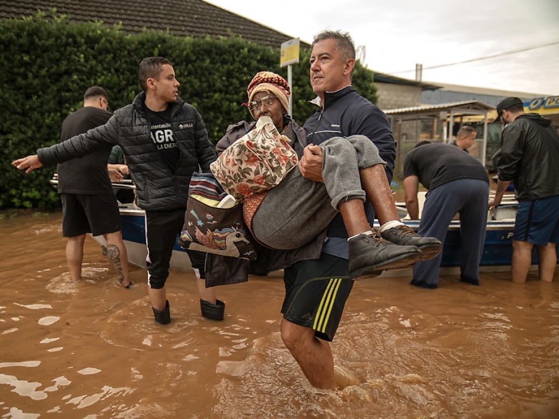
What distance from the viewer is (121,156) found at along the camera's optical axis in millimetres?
6727

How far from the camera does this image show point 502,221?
17.9 ft

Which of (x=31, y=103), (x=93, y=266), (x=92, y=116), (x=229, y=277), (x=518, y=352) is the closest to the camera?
(x=229, y=277)

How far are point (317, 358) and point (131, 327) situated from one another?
2020mm

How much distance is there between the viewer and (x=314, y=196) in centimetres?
216

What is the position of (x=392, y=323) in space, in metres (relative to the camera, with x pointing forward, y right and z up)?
(3.93, 1.06, -1.06)

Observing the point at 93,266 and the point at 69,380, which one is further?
the point at 93,266

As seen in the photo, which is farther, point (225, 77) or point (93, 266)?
point (225, 77)

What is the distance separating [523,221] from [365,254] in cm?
414

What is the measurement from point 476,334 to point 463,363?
614 mm

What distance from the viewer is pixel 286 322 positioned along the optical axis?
7.91 feet

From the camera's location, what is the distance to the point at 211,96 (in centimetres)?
984

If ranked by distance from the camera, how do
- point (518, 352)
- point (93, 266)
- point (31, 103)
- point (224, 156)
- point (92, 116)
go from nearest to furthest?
point (224, 156)
point (518, 352)
point (92, 116)
point (93, 266)
point (31, 103)

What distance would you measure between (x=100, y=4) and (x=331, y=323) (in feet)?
42.0

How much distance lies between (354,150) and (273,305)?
106 inches

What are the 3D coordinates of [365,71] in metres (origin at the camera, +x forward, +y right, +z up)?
(11.55, 2.36, 3.78)

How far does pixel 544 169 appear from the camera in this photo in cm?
503

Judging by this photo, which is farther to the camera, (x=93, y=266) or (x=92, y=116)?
(x=93, y=266)

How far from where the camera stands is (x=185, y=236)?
253 cm

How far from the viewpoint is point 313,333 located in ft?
7.82

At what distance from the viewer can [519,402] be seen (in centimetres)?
265

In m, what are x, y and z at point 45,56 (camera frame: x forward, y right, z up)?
(8.56, -4.77, 3.11)

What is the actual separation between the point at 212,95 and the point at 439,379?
8.32 meters
